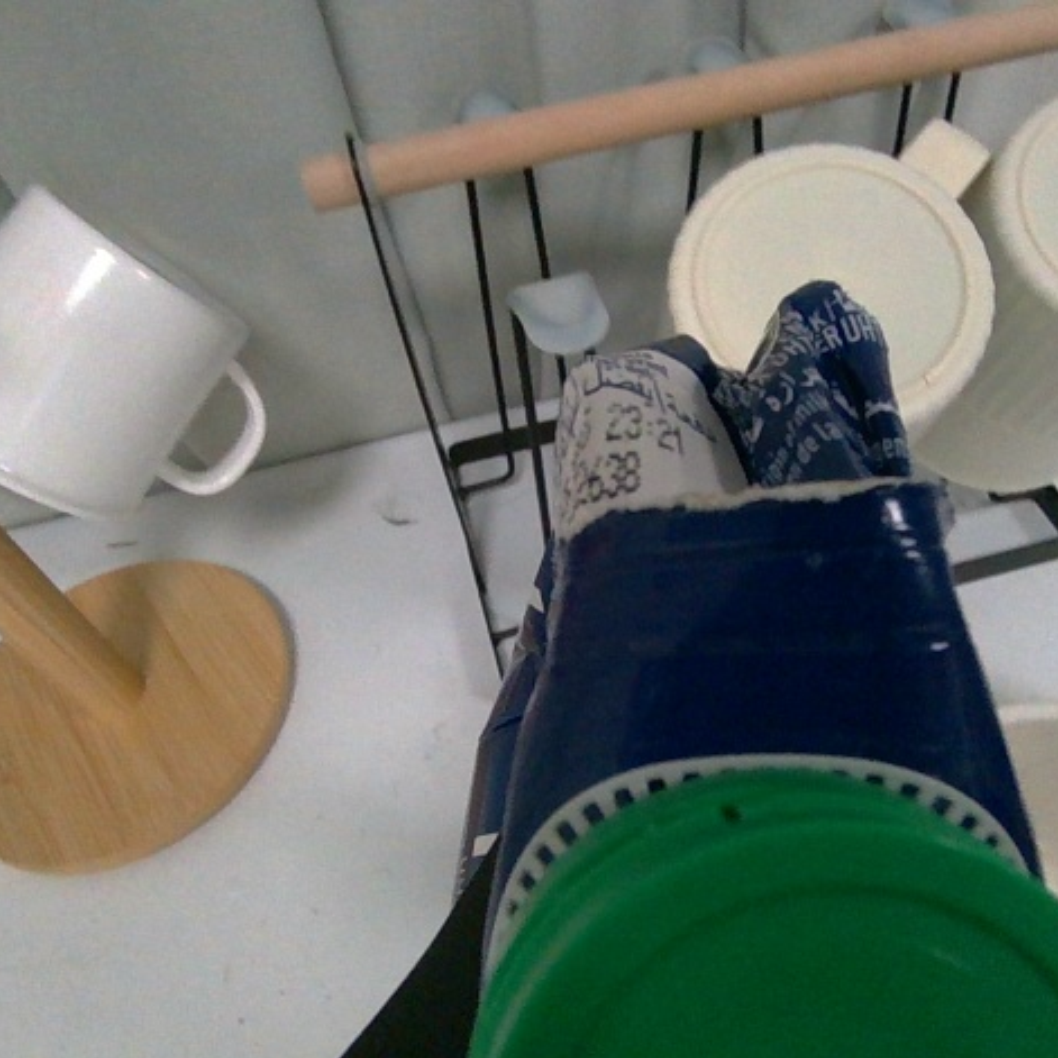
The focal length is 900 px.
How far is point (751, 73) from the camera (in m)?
0.23
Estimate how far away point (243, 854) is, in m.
0.30
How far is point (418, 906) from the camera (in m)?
0.28
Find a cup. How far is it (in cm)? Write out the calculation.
Pixel: (70, 358)
Endpoints: (24, 495), (166, 268)
Apparent size = √((166 - 24)² + (495 - 268)²) = 268 px
Real size ≈ 7.0 cm
Depth = focal length · real size / apparent size = 900 · 7.0 / 268 = 23.5 cm
